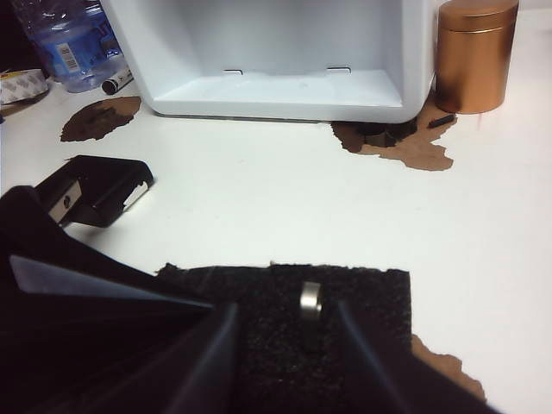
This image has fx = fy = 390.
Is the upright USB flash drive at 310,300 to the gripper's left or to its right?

right

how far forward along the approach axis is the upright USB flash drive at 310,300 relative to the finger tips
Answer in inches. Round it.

1 inch

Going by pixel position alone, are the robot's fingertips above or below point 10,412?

above

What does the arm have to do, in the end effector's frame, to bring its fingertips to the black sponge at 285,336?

right 0.4 inches, down 0.8 inches and forward 1.0 inches

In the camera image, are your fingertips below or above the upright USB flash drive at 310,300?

below

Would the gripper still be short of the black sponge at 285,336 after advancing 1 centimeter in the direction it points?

yes

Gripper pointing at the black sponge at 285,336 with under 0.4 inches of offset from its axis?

no

